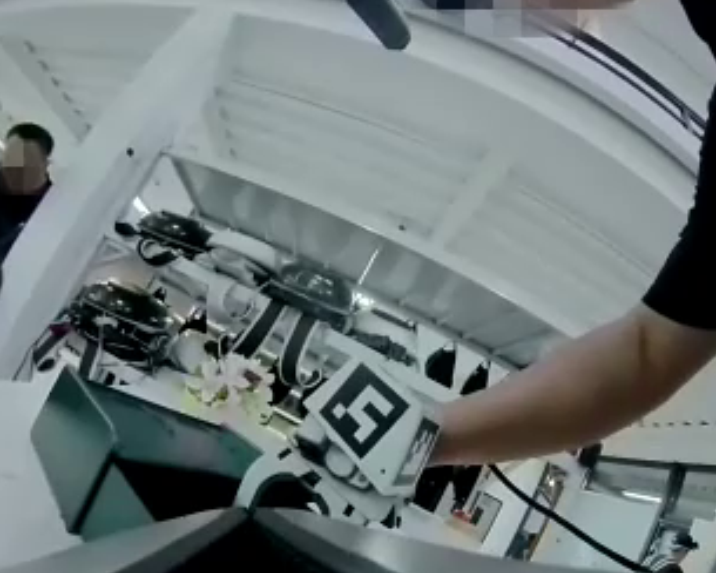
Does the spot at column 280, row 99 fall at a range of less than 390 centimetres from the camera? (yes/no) yes
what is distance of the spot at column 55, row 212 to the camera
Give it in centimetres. Maybe 100 centimetres.
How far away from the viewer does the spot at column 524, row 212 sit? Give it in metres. Roughly 2.41 metres from the viewpoint.
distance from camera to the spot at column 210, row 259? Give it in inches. 45 inches, roughly.
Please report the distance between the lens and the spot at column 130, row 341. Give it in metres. Close to 1.04 metres.
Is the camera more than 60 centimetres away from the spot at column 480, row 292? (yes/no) yes
